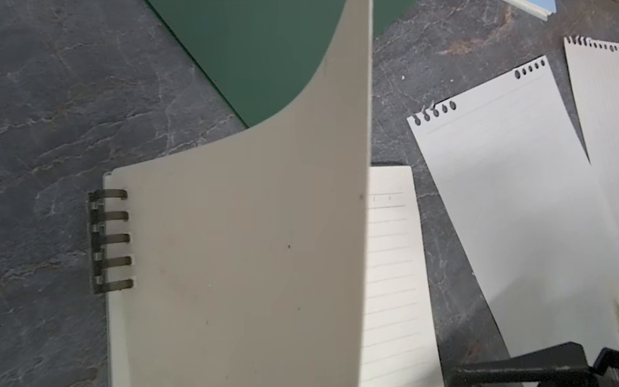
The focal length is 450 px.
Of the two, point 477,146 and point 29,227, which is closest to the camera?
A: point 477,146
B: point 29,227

B

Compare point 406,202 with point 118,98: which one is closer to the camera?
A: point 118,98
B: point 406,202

A

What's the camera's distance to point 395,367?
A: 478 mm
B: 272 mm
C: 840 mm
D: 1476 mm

B

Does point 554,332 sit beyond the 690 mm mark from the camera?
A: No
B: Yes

A

